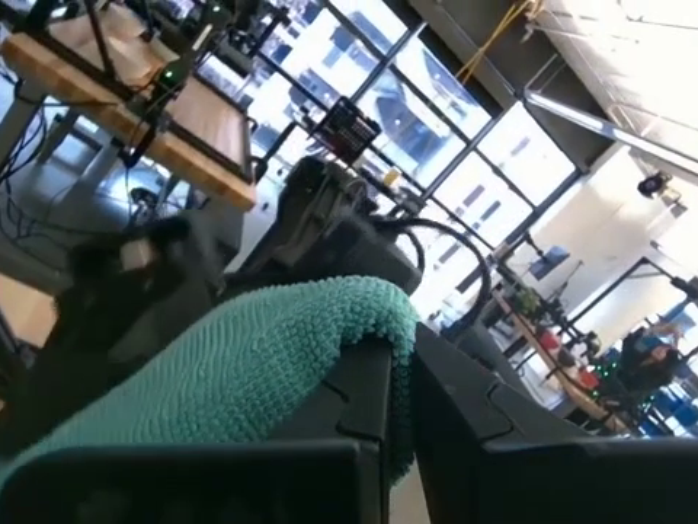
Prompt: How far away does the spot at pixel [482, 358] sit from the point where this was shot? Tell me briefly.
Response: Approximately 11.6 feet.

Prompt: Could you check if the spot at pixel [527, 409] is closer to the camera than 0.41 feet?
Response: Yes.

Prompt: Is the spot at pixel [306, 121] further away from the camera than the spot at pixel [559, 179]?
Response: No.

